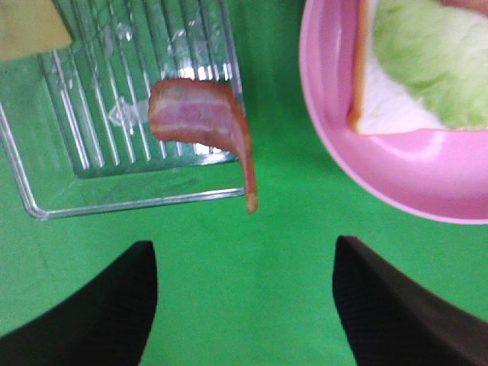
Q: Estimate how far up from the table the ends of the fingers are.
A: about 14.0 cm
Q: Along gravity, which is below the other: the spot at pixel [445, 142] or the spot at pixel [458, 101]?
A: the spot at pixel [445, 142]
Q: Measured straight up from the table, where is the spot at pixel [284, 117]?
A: about 0.0 cm
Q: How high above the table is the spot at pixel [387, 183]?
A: about 2.0 cm
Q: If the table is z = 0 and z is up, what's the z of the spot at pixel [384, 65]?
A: about 2.5 cm
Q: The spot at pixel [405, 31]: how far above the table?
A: about 2.6 cm
